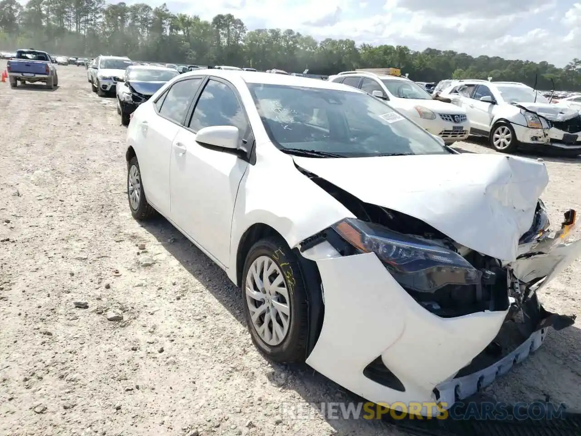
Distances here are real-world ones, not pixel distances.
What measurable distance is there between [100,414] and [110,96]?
767 inches

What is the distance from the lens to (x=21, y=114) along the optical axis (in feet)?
41.5

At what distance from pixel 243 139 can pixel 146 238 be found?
2.10 metres

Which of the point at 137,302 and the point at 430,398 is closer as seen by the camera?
the point at 430,398

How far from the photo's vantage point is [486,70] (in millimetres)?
65062

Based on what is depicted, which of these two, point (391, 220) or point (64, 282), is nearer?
point (391, 220)

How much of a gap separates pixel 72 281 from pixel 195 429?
197cm

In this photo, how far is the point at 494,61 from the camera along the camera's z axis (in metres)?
65.6

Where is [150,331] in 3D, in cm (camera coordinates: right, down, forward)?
(-95, 77, 315)

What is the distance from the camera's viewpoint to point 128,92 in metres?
12.0

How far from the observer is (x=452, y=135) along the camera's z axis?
421 inches

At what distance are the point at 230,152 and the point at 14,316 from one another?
1886mm

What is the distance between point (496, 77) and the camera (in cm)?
5109

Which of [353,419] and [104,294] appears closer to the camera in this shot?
[353,419]

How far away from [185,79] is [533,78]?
1379cm

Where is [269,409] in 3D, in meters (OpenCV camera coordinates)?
(-0.11, 1.03, 2.51)

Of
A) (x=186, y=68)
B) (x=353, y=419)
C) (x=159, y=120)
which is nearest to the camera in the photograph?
(x=353, y=419)

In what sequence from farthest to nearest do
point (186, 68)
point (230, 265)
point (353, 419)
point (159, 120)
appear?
point (186, 68), point (159, 120), point (230, 265), point (353, 419)

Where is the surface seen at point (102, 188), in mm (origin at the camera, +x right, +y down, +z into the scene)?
(-2542, -396, 6266)

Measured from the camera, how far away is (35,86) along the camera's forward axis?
21.3m

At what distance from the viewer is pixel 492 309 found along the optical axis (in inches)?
84.6

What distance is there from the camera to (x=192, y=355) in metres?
2.93

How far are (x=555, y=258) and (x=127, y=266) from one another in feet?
10.8
